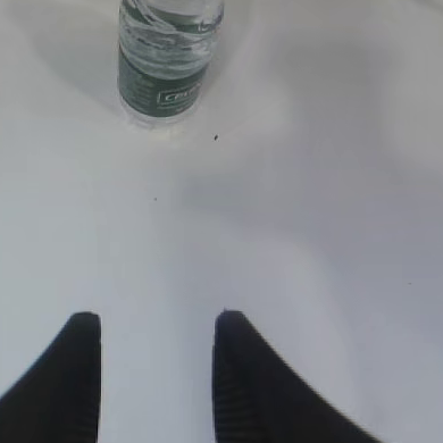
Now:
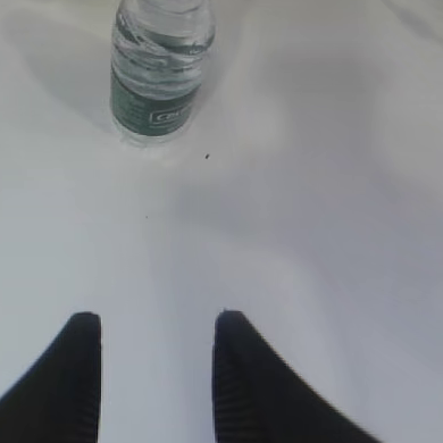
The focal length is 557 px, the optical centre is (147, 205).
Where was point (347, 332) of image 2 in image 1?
[357, 312]
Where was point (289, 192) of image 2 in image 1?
[298, 172]
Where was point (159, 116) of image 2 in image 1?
[167, 96]
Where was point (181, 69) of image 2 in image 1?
[189, 48]
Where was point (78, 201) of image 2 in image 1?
[87, 184]
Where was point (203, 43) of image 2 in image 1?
[212, 22]
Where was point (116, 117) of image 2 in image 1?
[123, 98]
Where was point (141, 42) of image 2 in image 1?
[149, 20]
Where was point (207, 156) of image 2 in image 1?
[215, 137]
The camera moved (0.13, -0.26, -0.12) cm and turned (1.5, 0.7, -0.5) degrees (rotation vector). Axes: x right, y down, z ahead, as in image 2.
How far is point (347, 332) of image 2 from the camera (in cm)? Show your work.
Same point in image 1: (357, 312)
Lens distortion: small
With the camera's turn undone = (357, 312) rotated by (-1.5, -0.7, 0.5) degrees = (349, 328)
Parallax in y = 328 - 332 = -4 px, too small to triangulate
Estimated depth: about 38.7 cm
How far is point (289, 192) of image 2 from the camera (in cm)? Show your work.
Same point in image 1: (298, 172)
Lens distortion: small
With the camera's turn undone = (298, 172) rotated by (-1.5, -0.7, 0.5) degrees = (291, 188)
Parallax in y = 188 - 192 = -4 px, too small to triangulate
Estimated depth: about 41.5 cm
